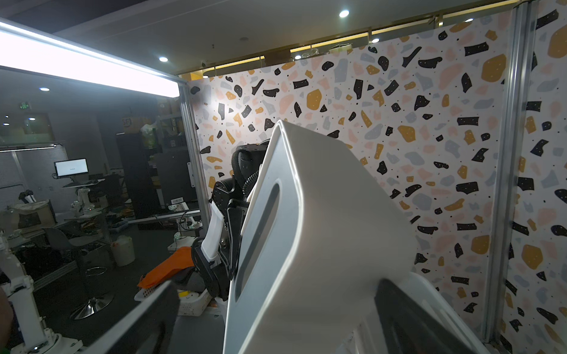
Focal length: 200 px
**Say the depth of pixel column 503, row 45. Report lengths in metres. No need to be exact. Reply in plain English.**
The camera is separated from pixel column 503, row 45 by 0.56 meters.

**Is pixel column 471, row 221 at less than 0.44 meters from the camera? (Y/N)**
N

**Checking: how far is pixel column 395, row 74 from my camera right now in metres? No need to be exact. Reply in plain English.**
In this image, the depth of pixel column 395, row 74 is roughly 0.64 meters.

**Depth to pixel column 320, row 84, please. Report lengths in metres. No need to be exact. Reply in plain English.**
Relative to the camera, pixel column 320, row 84 sits at a depth of 0.70 meters.

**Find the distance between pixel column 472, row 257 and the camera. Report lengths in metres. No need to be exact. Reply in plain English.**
The distance between the lens and pixel column 472, row 257 is 0.69 meters.

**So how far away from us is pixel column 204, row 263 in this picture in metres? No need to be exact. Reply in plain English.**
The camera depth at pixel column 204, row 263 is 0.49 meters.

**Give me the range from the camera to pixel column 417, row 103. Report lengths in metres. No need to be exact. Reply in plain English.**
The camera sees pixel column 417, row 103 at a depth of 0.64 meters.

